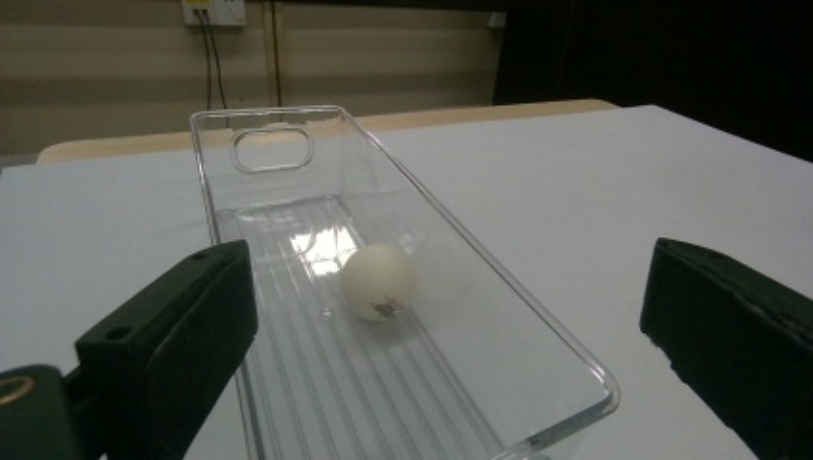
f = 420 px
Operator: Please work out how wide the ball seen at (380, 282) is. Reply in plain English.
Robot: Something like 3.9 cm.
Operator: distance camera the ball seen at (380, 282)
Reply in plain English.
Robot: It's about 21.0 cm away.
